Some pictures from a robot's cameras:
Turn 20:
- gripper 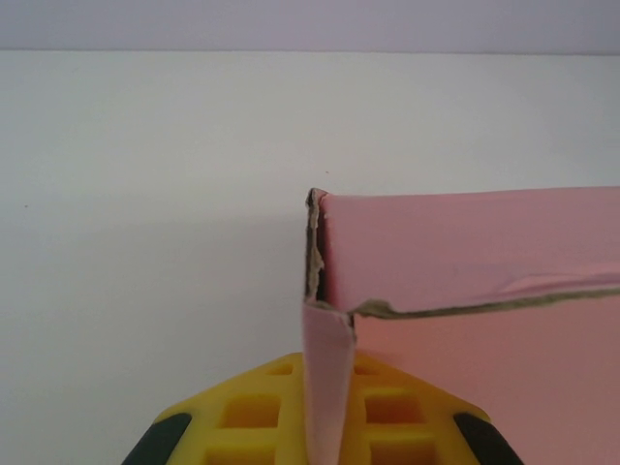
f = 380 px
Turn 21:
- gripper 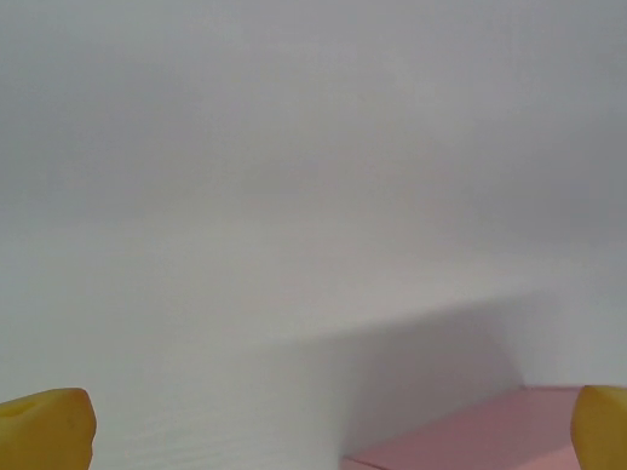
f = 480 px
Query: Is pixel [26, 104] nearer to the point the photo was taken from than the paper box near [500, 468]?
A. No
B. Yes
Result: A
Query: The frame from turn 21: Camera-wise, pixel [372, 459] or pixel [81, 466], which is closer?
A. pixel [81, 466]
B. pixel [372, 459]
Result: A
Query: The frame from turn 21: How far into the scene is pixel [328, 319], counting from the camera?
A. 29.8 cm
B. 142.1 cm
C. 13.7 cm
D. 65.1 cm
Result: A
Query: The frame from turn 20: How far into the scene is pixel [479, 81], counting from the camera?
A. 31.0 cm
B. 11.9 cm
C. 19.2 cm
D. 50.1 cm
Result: D
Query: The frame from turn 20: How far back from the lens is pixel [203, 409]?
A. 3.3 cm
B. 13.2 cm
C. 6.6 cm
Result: C
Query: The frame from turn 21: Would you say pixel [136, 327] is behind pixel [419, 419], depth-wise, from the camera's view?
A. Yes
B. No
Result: B
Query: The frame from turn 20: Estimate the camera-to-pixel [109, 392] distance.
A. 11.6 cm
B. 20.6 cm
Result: B
